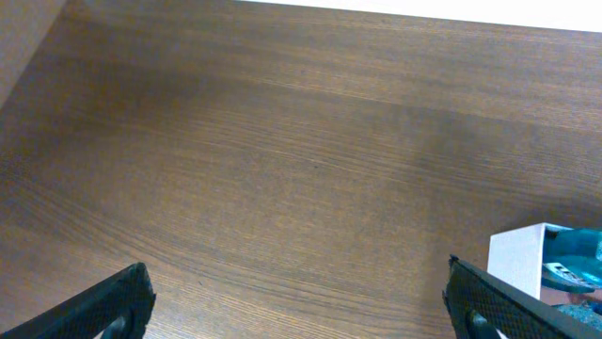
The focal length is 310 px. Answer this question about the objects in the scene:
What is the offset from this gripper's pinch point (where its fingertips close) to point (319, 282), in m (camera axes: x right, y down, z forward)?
(0.021, 0.093, 0.246)

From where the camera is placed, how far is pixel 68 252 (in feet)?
1.293

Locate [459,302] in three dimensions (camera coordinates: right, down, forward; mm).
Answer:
(46, 39, 88)

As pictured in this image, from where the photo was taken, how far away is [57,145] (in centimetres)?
45.3

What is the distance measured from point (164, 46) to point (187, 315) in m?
0.402

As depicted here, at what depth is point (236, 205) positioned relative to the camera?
1.261 feet

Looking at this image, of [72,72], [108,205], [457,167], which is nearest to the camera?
[457,167]

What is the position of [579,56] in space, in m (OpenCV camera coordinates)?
(0.356, -0.146, 0.387)

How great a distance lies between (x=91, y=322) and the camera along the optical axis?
69mm

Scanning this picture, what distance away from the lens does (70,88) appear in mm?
487

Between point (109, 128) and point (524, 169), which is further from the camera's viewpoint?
point (109, 128)

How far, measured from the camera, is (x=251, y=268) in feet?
1.170

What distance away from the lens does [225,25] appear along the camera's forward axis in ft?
1.591

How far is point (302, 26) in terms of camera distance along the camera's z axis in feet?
1.519

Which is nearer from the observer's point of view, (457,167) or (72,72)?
(457,167)

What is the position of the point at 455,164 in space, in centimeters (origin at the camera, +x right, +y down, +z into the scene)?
(18.4, -0.7, 36.4)

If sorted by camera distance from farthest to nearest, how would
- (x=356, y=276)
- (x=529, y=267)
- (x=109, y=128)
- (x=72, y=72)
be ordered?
1. (x=72, y=72)
2. (x=109, y=128)
3. (x=356, y=276)
4. (x=529, y=267)

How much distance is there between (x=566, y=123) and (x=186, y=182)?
0.477 m

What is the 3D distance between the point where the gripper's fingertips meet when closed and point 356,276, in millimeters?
265

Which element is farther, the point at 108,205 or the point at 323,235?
the point at 108,205

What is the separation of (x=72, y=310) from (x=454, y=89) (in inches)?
17.11

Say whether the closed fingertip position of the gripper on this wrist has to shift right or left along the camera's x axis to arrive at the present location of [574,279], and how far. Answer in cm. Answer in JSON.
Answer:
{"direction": "right", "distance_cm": 21.2}

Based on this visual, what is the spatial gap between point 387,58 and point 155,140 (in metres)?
0.345

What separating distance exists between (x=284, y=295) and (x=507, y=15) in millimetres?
460

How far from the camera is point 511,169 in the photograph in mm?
353

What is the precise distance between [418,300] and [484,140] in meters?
0.206

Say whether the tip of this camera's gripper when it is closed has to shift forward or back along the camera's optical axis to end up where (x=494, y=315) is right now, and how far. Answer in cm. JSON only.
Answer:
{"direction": "back", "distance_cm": 2.2}
